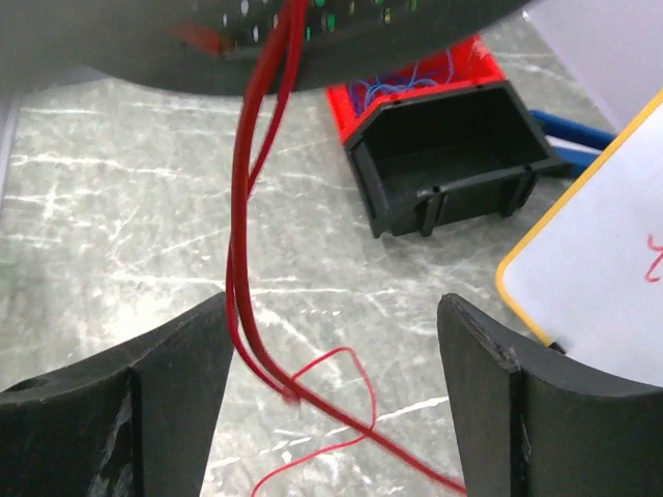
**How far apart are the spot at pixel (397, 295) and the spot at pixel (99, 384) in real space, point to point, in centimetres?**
Best guess: 37 centimetres.

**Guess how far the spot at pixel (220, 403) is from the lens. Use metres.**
Approximately 0.13 metres.

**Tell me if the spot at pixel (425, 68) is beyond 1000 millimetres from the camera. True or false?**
false

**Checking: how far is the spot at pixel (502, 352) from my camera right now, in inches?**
That's 3 inches.

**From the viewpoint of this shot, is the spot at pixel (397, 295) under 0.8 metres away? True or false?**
true

